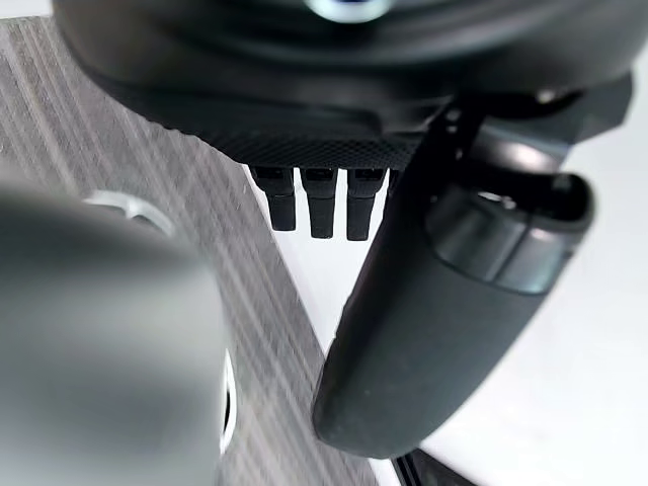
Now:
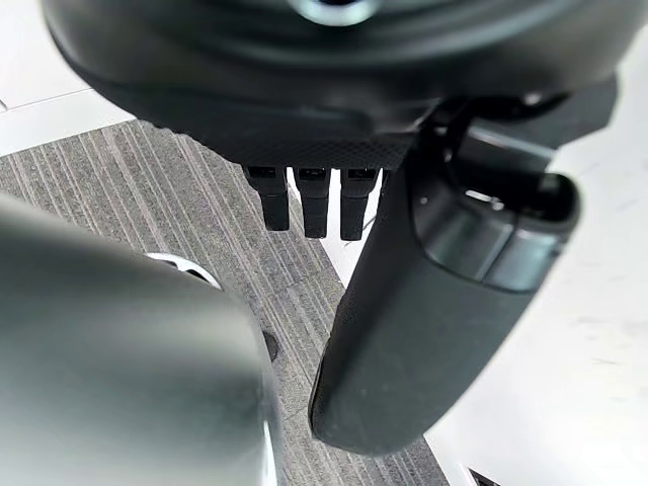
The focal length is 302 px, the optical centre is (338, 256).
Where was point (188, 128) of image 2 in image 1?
on the gripper
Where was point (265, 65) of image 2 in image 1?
on the gripper
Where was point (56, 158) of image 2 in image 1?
out of view
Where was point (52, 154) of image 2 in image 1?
out of view
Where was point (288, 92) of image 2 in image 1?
on the gripper
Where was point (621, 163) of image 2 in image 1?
hidden
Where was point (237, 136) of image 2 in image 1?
on the gripper
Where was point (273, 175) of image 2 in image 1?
on the gripper
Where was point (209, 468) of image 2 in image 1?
out of view
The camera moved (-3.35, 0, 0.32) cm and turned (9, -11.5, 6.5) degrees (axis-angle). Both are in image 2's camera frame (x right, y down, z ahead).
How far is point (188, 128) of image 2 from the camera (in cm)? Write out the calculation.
Same point in image 1: it moves with the camera, so can't triangulate
Depth ~ 5.8 cm
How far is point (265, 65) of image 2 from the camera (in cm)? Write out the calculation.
Same point in image 1: it moves with the camera, so can't triangulate
Depth ~ 4.2 cm
